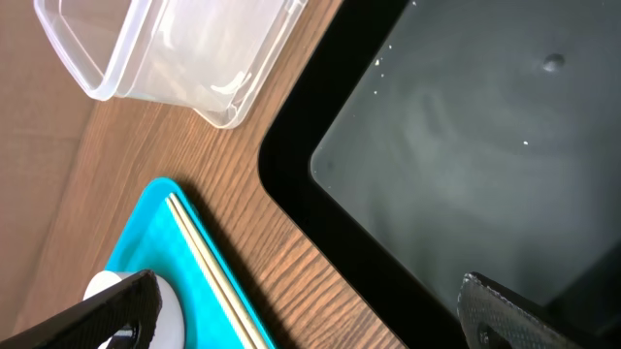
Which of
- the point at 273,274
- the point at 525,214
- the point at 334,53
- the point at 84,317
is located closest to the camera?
the point at 84,317

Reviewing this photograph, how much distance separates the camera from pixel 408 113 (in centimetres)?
18.4

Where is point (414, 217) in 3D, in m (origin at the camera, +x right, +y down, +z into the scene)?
(0.061, 0.025, 0.179)

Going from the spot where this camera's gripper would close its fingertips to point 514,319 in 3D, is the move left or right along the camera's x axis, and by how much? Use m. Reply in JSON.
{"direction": "right", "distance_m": 0.047}

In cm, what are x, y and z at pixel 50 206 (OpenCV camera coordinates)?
(-42.1, 5.5, 51.1)

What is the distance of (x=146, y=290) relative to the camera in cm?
8.8

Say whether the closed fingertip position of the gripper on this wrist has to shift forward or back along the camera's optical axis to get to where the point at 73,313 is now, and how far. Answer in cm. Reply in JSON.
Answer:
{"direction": "back", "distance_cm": 2.9}

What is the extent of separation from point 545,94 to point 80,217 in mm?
556

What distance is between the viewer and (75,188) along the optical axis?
0.48 m

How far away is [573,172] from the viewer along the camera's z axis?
0.14 meters

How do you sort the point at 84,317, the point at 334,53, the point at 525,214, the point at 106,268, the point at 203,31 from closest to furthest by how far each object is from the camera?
the point at 84,317
the point at 525,214
the point at 334,53
the point at 203,31
the point at 106,268

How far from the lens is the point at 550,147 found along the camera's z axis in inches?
5.68

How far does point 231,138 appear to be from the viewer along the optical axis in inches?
10.85

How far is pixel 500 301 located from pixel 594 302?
98mm

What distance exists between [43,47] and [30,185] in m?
0.21

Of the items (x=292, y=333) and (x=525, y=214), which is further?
(x=292, y=333)

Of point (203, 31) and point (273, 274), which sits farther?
point (273, 274)

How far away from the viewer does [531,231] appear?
14.7 centimetres

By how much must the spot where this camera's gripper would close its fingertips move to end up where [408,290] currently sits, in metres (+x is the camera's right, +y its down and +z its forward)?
(0.055, 0.029, 0.075)

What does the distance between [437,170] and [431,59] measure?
6.3 cm

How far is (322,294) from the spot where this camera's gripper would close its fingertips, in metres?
0.13

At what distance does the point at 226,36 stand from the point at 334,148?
4.36 inches

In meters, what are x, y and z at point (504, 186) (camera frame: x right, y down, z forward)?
(0.097, 0.007, 0.154)

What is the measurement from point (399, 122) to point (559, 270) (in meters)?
0.10

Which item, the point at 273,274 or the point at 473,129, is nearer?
the point at 473,129

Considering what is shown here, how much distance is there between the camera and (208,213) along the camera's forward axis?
28.8 cm

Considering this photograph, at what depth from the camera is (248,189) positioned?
0.851 ft
